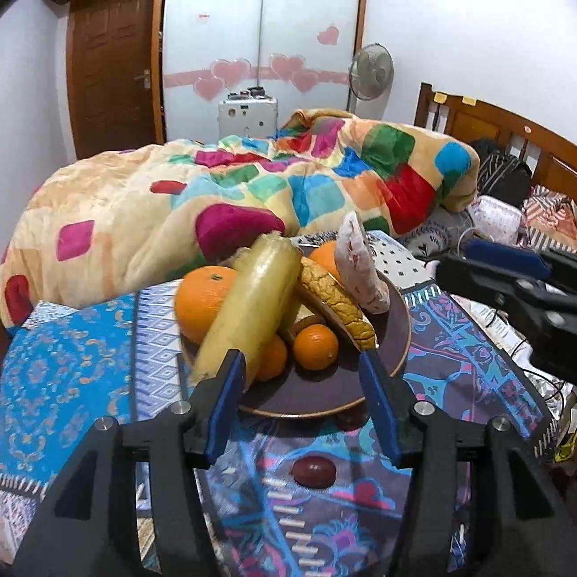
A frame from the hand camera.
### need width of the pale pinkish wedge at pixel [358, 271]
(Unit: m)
0.024 m

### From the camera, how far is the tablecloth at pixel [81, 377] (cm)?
17.3 cm

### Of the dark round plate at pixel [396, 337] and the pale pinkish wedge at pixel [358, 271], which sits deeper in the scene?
the dark round plate

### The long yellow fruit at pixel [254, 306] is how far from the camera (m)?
0.155 m

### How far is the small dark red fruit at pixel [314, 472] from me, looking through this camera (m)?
0.133 m

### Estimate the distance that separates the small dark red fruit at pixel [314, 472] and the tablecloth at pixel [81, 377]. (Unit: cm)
21.0 cm

